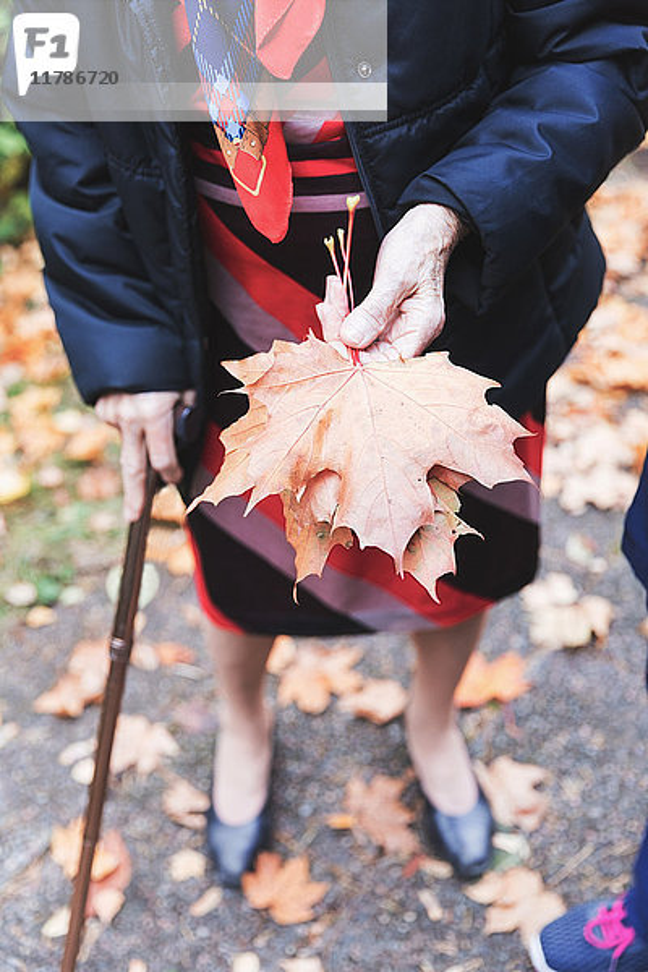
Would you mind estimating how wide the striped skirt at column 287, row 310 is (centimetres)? 37.4 centimetres.
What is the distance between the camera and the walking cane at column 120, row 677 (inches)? 65.0 inches.
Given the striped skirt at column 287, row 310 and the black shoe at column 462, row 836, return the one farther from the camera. The black shoe.
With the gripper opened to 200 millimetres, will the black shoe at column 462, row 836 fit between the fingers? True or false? True.
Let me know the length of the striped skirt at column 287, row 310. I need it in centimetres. 57.8 centimetres.
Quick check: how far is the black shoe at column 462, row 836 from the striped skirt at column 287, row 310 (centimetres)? 76.2 centimetres.
